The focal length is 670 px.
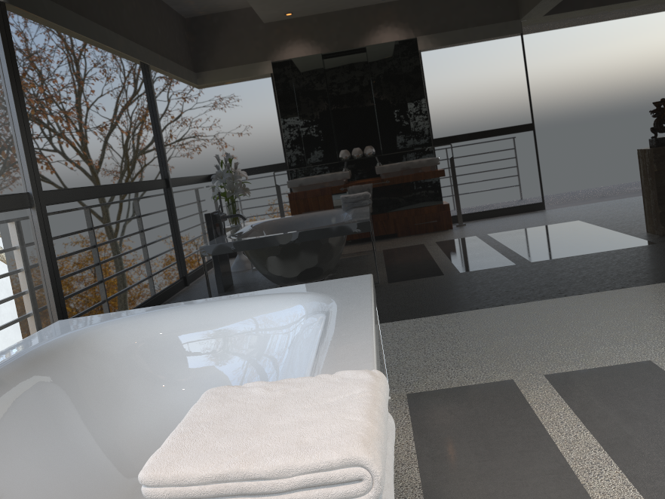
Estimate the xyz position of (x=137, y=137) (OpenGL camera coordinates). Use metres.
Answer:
(-1.13, 0.65, -3.87)

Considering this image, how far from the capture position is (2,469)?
1.87 metres

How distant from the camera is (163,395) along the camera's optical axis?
2.53 metres

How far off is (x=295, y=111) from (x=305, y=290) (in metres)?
1.55

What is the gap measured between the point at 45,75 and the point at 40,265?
13.0ft

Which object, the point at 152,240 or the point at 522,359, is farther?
the point at 152,240

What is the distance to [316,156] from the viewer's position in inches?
151

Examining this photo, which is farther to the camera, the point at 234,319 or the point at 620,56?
the point at 620,56

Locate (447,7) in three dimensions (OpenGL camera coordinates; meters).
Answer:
(0.64, 1.35, -3.68)

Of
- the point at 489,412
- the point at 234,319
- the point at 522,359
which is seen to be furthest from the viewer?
the point at 522,359

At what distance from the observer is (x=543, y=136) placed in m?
3.75

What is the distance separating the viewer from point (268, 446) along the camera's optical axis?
0.85 m

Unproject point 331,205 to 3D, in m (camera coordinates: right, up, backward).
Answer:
(-0.01, 0.26, -3.87)

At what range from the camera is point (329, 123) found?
3804 millimetres

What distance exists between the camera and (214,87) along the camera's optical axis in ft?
12.5

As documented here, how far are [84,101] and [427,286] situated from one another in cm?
227

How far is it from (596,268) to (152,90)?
9.02 ft

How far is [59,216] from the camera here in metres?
3.96

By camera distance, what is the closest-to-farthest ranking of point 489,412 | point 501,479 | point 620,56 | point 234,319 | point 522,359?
point 501,479
point 489,412
point 234,319
point 522,359
point 620,56

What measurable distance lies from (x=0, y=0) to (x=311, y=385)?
3.69 metres

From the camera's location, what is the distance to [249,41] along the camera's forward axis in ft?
12.4

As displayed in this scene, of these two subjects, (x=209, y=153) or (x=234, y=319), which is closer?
(x=234, y=319)

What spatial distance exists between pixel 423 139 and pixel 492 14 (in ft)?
2.57
